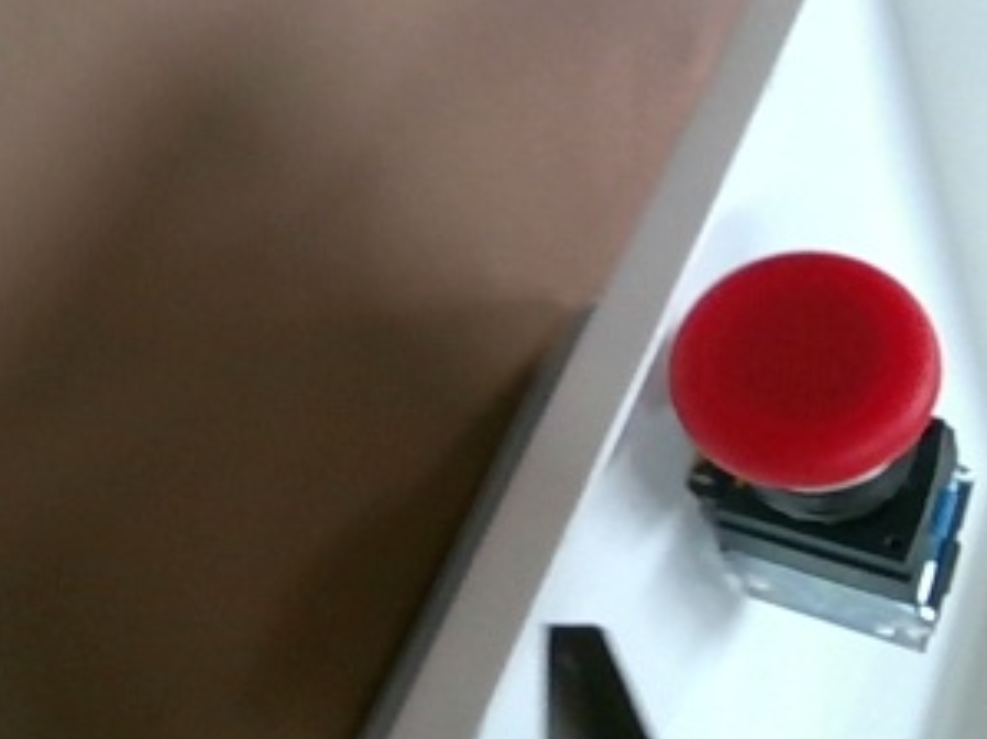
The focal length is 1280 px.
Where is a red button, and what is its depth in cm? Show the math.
Location: (807, 361)
Endpoints: (671, 371), (939, 371)
Size in the image = 939 - 671 = 268 px
True size ≈ 3.7 cm
Distance = focal length × true size / size in the image = 1280 × 3.7 / 268 = 17.7 cm
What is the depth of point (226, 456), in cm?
34.0
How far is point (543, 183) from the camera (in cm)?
45.1
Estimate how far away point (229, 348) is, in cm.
33.4
